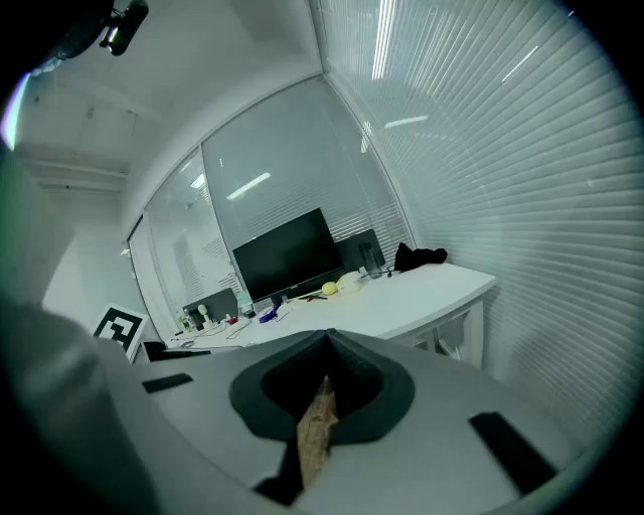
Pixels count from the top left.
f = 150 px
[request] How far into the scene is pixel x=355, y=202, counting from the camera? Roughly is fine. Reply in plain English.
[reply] Roughly 915 millimetres from the viewpoint.
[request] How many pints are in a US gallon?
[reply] Eight pints
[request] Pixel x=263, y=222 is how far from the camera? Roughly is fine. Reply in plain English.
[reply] Somewhere near 1005 millimetres.
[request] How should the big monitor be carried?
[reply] Upright, with both hands
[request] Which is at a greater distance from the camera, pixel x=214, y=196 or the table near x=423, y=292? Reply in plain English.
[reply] The more distant is pixel x=214, y=196.
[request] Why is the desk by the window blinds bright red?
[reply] The desk is actually white, not red.
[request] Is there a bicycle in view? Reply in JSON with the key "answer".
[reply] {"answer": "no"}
